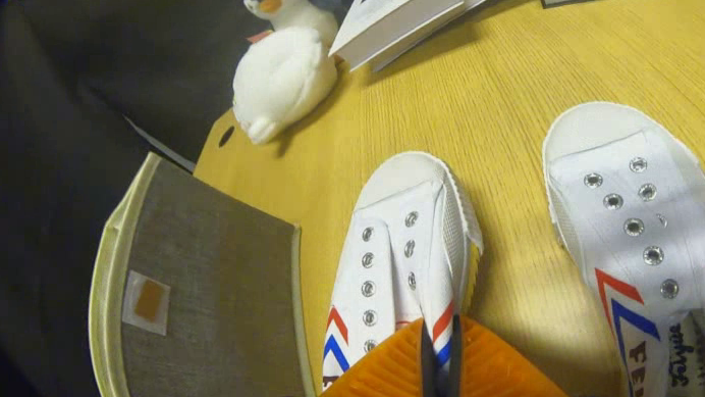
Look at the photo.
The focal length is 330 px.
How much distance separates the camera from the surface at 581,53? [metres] 0.213 m.
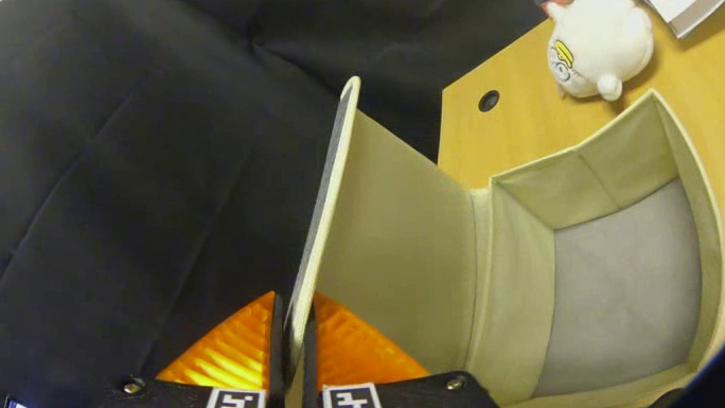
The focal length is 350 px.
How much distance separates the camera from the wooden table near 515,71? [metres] 0.647 m.
